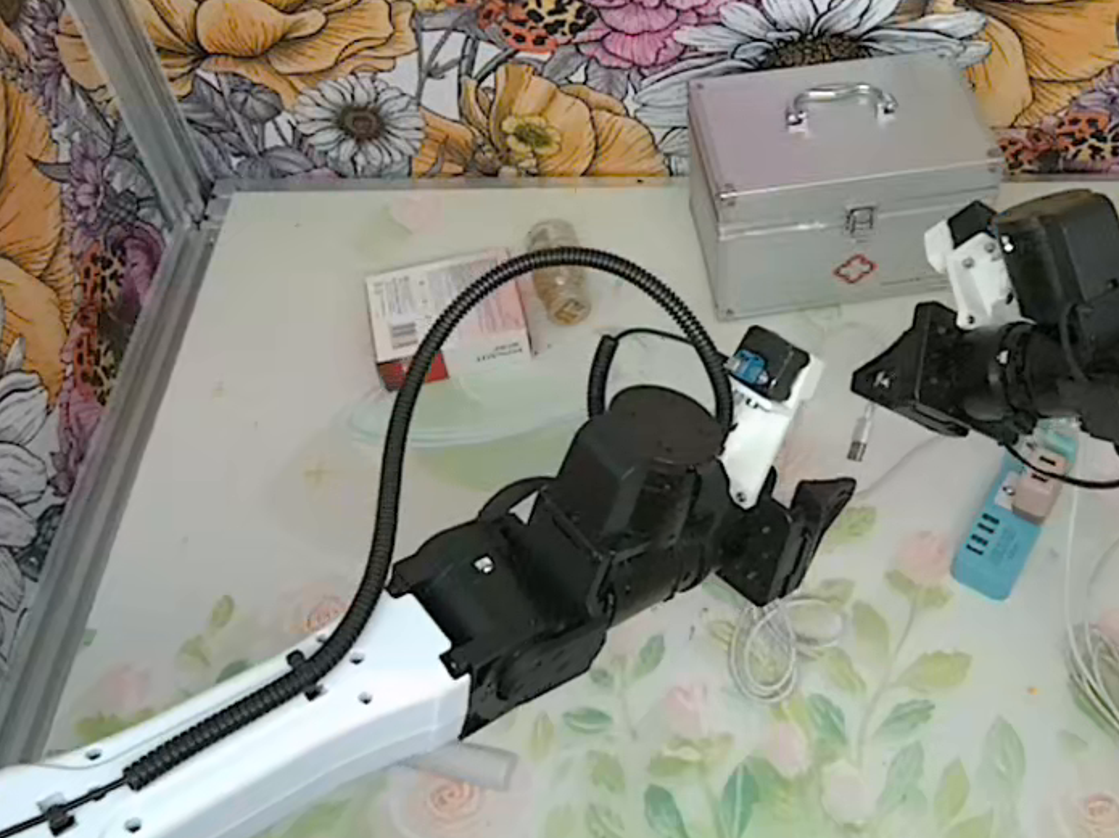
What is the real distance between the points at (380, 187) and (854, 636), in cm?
68.8
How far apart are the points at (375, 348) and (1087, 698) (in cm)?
64.1
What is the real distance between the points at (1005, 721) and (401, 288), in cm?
62.4
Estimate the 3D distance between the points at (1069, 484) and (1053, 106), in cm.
61.1
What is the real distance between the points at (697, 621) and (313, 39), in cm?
64.5
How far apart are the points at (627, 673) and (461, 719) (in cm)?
39.0
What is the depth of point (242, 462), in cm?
103.8
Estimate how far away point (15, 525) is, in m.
0.977
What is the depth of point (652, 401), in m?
0.593
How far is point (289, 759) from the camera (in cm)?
47.8
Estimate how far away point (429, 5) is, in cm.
111.0
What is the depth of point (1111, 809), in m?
0.850
